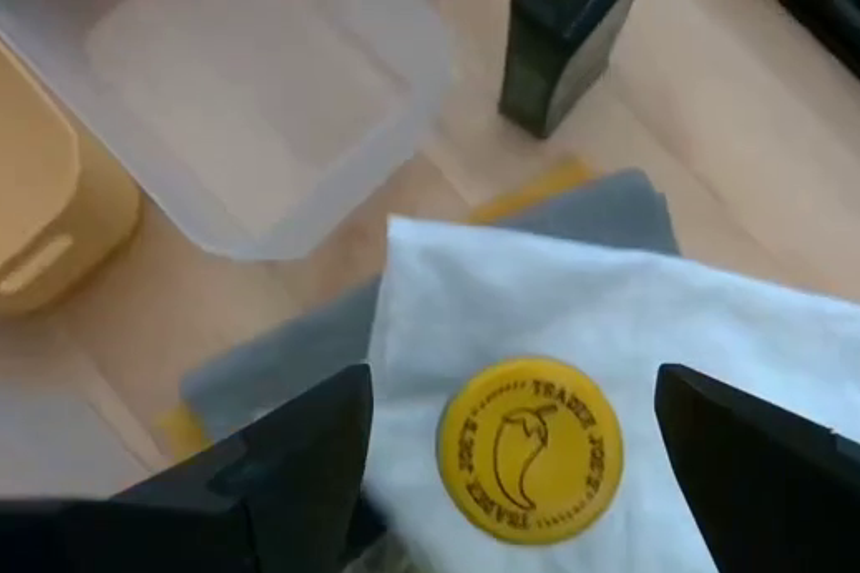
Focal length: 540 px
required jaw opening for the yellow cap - 1.7 inches
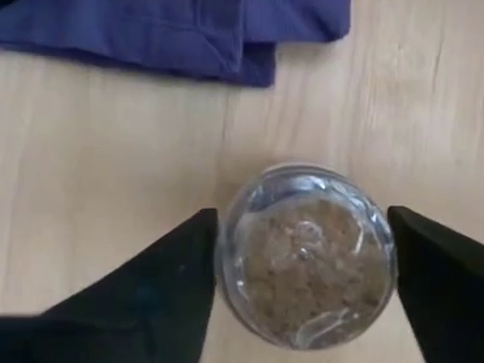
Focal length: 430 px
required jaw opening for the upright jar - 1.6 inches
